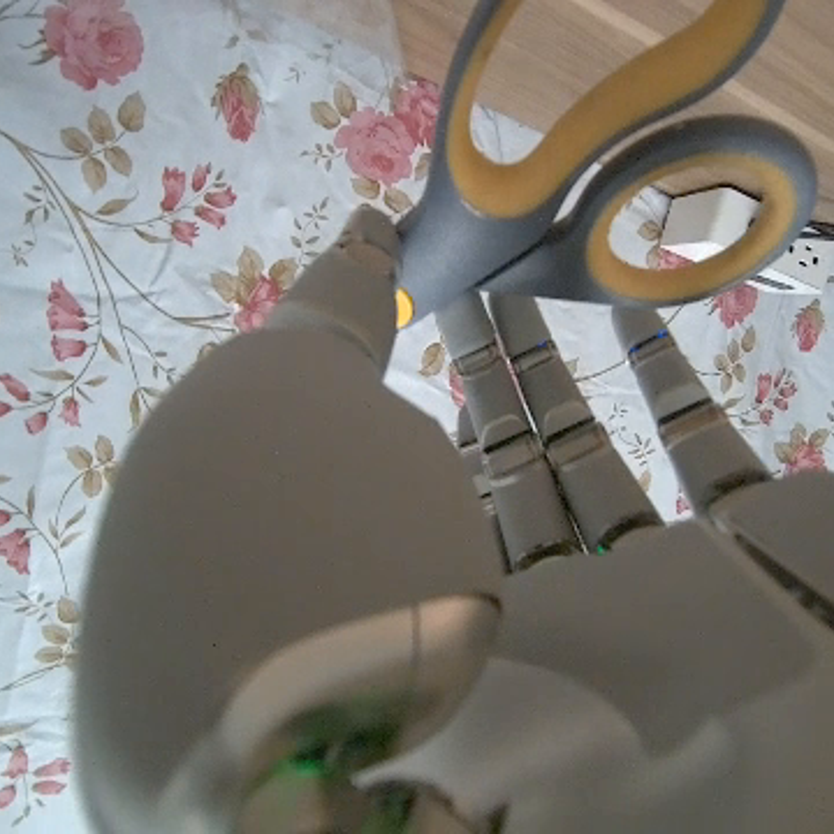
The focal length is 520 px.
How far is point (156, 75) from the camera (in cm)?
38.6
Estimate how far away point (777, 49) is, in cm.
26.4
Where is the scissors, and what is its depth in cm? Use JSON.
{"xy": [485, 239], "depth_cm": 12.8}
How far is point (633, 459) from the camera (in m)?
0.540
